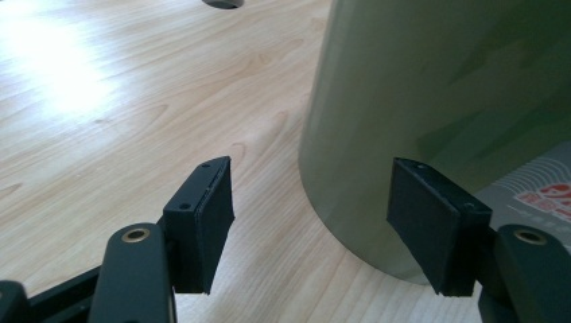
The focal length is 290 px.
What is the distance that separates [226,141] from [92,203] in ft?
0.293

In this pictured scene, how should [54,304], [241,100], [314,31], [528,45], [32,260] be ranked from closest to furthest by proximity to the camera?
[54,304], [528,45], [32,260], [241,100], [314,31]

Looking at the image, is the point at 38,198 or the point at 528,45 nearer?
the point at 528,45

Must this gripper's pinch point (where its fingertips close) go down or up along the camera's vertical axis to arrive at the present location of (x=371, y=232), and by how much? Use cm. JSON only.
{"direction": "down", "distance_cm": 3.1}

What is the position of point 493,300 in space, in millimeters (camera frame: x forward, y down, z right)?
(64, 31, 46)

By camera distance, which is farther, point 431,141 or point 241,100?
point 241,100

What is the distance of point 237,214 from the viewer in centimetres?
17.9

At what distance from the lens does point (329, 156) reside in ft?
0.516

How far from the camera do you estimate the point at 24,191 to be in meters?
0.162

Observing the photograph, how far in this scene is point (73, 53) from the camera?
23.0 cm

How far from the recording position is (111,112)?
204 mm

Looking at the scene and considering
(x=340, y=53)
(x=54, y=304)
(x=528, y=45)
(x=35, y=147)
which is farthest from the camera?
(x=35, y=147)

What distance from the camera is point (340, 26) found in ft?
0.333

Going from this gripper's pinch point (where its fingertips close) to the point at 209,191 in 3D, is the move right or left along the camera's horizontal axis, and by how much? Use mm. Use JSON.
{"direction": "left", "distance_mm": 30}

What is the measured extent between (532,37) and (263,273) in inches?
5.89

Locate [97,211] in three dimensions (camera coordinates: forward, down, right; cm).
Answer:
(16.3, 2.8, -10.5)

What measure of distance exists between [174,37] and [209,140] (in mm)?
126

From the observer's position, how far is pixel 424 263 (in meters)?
0.083

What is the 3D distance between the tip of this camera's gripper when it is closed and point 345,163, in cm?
4.0

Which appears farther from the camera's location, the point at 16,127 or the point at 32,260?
the point at 16,127

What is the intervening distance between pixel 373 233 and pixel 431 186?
3.36 inches

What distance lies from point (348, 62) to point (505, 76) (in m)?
0.048

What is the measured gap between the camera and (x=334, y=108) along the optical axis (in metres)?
0.140

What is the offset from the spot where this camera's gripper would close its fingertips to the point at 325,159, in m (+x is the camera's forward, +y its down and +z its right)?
(0.048, -0.009, 0.012)

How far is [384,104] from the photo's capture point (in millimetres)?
98

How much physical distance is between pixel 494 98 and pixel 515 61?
13 millimetres

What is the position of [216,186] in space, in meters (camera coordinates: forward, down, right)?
(0.085, 0.007, -0.020)
